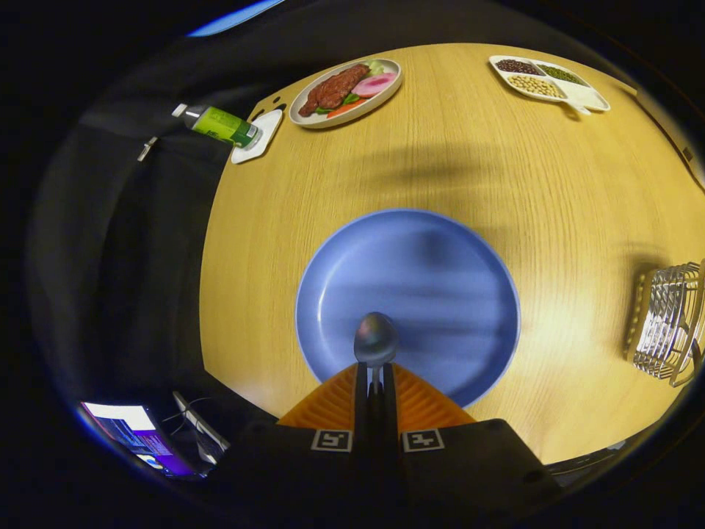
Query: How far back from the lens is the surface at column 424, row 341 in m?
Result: Approximately 0.20 m.
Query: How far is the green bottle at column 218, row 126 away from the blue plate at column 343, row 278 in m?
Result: Approximately 0.42 m.
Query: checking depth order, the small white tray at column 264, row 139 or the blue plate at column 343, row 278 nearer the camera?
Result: The blue plate.
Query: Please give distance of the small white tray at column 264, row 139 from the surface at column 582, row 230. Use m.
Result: Approximately 0.53 m.
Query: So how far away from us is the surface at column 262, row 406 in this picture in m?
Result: Approximately 0.31 m.
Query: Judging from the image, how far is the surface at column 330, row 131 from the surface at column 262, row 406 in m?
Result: Approximately 0.51 m.
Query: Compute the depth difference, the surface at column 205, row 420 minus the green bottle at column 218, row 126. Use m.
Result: Approximately 0.21 m.
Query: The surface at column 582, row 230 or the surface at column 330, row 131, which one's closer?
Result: The surface at column 582, row 230.
